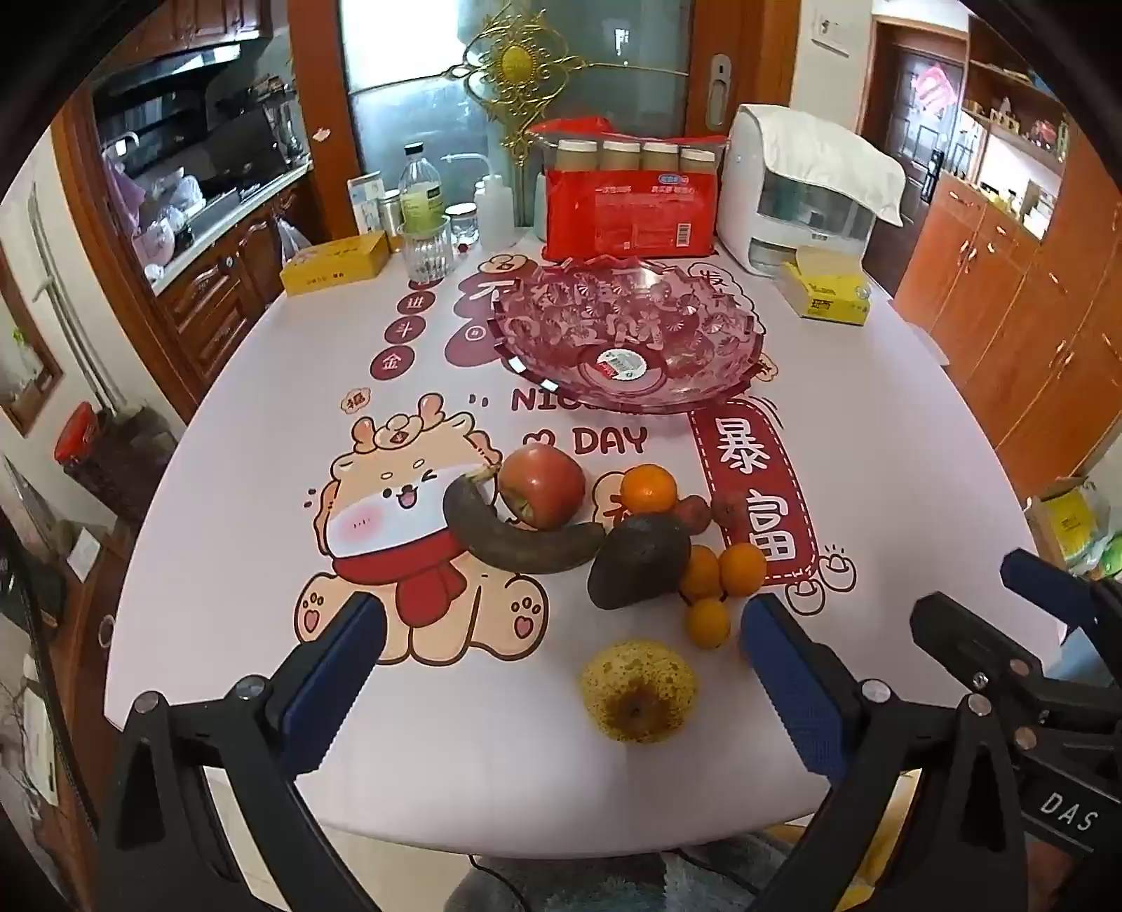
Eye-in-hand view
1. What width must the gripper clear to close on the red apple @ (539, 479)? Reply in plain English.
That'd be about 6.4 centimeters.
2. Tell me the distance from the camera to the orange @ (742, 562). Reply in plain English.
About 29.0 centimeters.
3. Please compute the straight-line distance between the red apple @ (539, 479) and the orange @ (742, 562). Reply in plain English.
Just about 16.0 centimeters.
